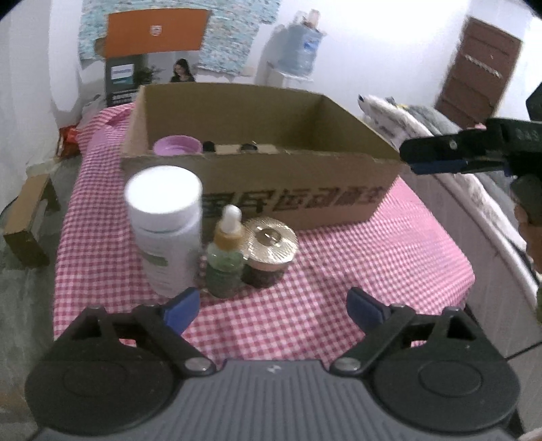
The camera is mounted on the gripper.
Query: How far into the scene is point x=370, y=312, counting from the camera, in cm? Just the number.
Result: 10.9
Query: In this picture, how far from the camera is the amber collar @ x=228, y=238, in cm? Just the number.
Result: 18.1
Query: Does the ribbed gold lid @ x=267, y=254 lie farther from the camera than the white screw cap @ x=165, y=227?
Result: yes
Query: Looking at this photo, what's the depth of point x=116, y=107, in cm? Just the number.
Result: 42.2
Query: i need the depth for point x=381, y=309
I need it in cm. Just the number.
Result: 10.1
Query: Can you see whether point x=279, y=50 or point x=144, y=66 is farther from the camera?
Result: point x=279, y=50
